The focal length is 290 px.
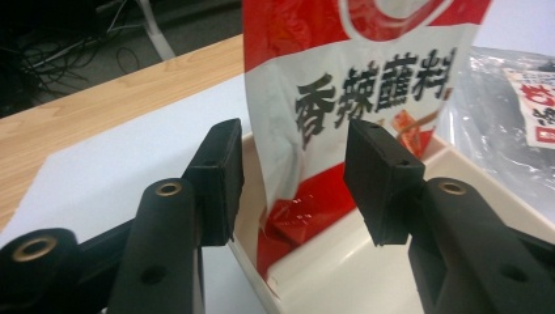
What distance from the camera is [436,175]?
182 millimetres

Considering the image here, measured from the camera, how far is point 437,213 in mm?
66

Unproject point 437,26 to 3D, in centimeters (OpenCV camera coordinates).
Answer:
(7.5, -6.1, 13.2)

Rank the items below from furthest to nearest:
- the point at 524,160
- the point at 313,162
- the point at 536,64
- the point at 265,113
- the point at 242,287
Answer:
the point at 536,64, the point at 524,160, the point at 242,287, the point at 313,162, the point at 265,113

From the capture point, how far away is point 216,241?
86 mm

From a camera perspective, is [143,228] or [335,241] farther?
[335,241]

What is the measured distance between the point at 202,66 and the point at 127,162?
15.5 cm

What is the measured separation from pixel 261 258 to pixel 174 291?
75mm

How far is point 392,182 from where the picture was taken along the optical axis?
7.9 centimetres

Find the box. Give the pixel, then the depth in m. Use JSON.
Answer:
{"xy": [365, 275], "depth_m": 0.176}

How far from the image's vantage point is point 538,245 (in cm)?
6.4

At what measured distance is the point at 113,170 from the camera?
22.7 cm

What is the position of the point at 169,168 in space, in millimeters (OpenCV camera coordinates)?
(-87, 9, 228)

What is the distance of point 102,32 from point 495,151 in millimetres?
1792

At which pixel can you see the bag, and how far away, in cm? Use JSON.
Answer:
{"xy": [340, 98], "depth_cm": 11.5}

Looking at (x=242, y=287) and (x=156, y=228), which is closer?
(x=156, y=228)

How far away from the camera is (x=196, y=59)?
34.2cm

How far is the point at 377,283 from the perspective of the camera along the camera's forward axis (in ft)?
0.570

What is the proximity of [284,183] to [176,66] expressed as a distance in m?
0.284
